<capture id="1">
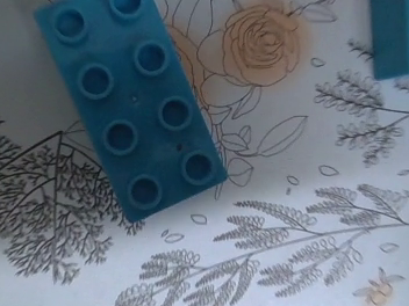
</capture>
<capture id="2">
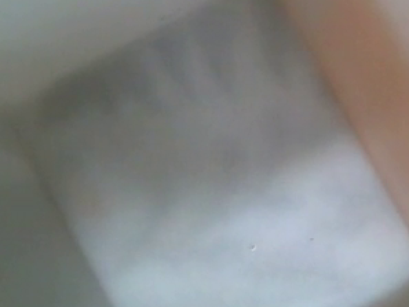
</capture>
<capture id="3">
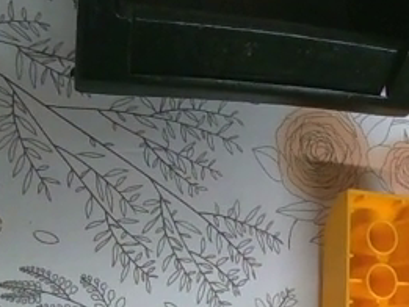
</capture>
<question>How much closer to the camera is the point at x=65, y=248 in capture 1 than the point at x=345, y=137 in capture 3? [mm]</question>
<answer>104</answer>
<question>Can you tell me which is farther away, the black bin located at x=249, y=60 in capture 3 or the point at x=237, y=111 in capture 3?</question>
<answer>point at x=237, y=111 in capture 3</answer>
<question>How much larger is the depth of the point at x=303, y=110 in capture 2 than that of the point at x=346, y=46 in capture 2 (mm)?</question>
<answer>40</answer>
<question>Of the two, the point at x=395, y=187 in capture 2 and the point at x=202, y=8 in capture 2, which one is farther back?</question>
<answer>point at x=202, y=8 in capture 2</answer>
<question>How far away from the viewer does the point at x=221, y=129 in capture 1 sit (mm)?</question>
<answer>150</answer>
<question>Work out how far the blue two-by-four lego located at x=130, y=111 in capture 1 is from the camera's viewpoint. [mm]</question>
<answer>123</answer>
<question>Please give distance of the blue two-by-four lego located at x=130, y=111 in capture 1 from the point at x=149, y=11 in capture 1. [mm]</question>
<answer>28</answer>
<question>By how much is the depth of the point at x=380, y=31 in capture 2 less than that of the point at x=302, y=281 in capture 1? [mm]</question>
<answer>46</answer>
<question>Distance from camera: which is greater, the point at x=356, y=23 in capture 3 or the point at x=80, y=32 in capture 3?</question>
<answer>point at x=356, y=23 in capture 3</answer>
